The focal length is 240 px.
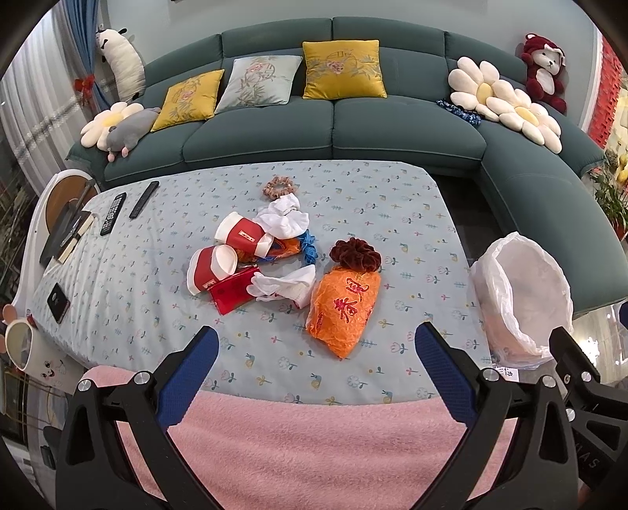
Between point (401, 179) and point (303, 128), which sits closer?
point (401, 179)

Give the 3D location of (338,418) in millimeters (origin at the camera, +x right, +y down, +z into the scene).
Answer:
(28, 192, 237)

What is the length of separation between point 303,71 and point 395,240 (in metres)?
1.20

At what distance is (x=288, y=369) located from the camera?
30.0 centimetres

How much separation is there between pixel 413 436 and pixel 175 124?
156.7 cm

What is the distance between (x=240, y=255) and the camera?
0.40m

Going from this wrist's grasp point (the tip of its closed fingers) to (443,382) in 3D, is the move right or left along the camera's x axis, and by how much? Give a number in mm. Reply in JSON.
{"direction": "right", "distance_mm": 52}

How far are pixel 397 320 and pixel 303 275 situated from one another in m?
0.15

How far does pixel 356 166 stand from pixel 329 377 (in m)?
0.49

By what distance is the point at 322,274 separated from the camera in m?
0.39

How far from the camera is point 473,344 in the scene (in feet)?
0.95

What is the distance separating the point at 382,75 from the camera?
1038 millimetres

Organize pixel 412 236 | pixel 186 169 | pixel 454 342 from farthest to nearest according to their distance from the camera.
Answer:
pixel 186 169 → pixel 412 236 → pixel 454 342

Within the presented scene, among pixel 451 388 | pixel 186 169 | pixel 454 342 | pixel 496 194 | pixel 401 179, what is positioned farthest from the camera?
pixel 186 169

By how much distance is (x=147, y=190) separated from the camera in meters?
0.60

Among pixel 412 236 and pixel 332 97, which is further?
pixel 332 97

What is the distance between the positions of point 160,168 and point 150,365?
105.6cm

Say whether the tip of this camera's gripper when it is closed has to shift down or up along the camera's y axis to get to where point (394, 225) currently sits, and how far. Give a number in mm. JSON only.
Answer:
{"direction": "up", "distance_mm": 92}

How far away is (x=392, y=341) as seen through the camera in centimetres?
31.2

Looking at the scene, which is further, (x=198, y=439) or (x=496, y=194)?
(x=496, y=194)

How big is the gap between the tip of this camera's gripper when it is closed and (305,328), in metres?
0.22

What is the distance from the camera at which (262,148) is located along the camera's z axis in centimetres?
92.6

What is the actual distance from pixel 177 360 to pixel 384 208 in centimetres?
46.2

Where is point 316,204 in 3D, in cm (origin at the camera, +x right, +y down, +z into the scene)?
(0.4, -10.6, 49.6)

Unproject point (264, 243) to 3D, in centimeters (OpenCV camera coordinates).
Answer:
(-7.8, -1.8, 37.1)

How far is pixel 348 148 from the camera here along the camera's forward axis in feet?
2.93

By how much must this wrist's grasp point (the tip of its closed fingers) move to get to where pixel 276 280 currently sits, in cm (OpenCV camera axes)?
(-5.0, -0.1, 18.9)
